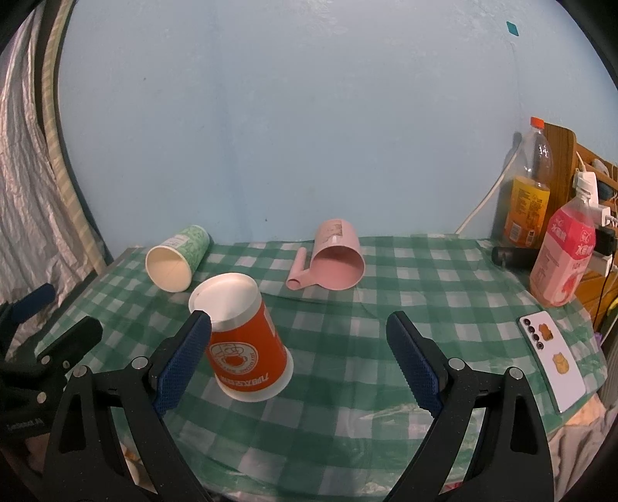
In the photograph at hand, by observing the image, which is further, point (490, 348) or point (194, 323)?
point (490, 348)

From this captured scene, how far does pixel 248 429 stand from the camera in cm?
16.9

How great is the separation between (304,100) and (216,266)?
0.317 meters

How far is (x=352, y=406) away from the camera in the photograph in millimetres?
182

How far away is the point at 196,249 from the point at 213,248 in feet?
0.273

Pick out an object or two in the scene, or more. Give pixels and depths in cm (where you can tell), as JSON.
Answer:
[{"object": "pink handled cup", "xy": [336, 261], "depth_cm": 36.1}, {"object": "phone", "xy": [550, 355]}, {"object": "green paper cup", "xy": [176, 263], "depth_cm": 39.1}]

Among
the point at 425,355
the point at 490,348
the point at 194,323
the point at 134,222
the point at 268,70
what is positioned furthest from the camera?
the point at 134,222

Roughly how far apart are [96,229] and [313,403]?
73.7cm

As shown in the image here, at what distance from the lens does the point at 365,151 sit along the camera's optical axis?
0.352m

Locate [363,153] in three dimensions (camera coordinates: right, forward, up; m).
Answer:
(0.101, 0.354, 0.159)

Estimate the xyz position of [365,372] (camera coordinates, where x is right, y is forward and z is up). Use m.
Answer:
(0.065, 0.213, -0.121)

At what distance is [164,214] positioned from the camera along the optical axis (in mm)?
462

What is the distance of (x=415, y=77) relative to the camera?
269 mm

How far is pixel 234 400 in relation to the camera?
0.642 feet

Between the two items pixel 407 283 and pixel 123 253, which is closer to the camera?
pixel 407 283

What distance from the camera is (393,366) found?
0.213 m

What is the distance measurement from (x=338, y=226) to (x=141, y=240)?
1.605ft

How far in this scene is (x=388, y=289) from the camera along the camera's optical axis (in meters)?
0.315
